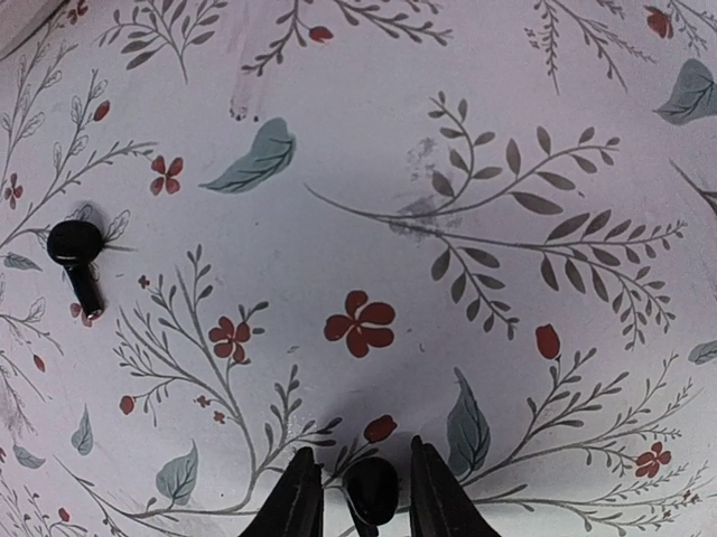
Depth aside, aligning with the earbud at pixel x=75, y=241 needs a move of 86 mm left and 55 mm up.
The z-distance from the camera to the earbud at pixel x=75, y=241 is 92 mm.
